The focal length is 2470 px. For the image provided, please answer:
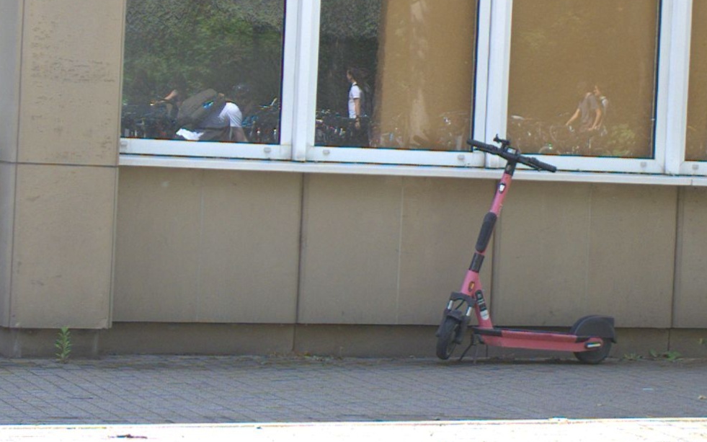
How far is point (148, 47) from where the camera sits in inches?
514

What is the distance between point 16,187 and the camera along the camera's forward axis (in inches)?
496

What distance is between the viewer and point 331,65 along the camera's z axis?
13504 millimetres

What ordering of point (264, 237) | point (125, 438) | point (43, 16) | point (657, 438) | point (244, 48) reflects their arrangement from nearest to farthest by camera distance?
point (125, 438) → point (657, 438) → point (43, 16) → point (264, 237) → point (244, 48)

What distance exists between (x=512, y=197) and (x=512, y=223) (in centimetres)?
14

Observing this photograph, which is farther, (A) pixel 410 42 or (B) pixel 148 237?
(A) pixel 410 42

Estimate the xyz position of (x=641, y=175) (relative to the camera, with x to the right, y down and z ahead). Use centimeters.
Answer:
(166, -26, 1432)

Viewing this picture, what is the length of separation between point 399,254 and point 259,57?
169 centimetres

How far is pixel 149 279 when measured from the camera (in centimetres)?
1301

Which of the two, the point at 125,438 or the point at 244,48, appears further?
the point at 244,48

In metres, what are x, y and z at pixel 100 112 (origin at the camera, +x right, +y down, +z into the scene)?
(-1.28, -0.55, 12.48)

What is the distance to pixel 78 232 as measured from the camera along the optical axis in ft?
40.9

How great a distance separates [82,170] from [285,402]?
161cm

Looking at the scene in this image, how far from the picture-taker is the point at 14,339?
41.7 feet

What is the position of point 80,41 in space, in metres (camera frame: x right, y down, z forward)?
(-1.37, -0.90, 12.37)

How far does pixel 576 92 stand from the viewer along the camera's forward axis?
46.6 ft

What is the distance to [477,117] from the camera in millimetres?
13996

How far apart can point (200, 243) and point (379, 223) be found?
1.04 m

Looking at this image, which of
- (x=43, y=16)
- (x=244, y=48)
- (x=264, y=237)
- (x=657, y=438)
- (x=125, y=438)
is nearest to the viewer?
(x=125, y=438)

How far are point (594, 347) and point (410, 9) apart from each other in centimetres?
213

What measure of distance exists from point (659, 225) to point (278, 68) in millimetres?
2392

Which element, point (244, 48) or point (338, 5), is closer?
point (338, 5)

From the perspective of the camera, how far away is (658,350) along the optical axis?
14341 mm
